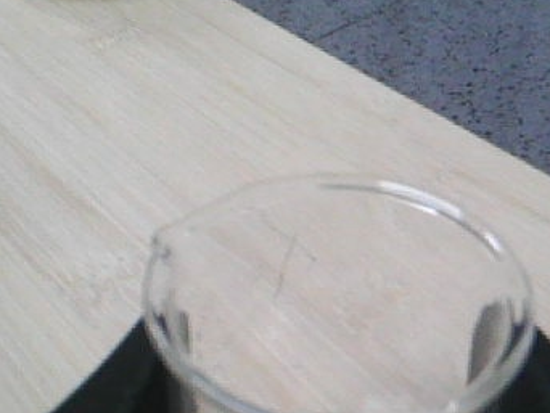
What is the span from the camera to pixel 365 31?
30.5 cm

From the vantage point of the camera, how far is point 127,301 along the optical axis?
181 mm

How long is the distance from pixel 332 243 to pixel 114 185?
11.3 cm

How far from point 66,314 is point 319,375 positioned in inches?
3.22

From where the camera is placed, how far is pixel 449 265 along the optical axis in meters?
0.104

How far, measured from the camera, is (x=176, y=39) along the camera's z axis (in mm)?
267

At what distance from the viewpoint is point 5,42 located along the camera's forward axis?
269 mm

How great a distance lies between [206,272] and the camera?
0.110 meters

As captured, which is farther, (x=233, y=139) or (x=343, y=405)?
(x=233, y=139)

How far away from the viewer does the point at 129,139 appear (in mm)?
227

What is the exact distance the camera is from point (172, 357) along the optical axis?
0.319 ft

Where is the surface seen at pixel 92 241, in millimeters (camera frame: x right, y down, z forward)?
(-44, 8, 197)

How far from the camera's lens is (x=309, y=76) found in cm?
24.7

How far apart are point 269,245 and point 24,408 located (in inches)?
3.03

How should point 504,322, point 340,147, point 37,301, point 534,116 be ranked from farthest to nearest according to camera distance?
point 534,116 > point 340,147 > point 37,301 > point 504,322

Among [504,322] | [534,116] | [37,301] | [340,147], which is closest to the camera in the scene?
[504,322]

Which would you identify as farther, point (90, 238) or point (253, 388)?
point (90, 238)

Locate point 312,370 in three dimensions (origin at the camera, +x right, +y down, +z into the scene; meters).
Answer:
(0.006, 0.024, 0.117)

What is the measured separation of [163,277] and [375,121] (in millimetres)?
137

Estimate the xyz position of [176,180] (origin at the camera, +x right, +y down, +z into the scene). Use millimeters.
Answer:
(-26, -7, 213)

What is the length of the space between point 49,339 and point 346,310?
3.34 inches

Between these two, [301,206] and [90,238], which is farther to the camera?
[90,238]

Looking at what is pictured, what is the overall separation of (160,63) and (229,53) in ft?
0.074
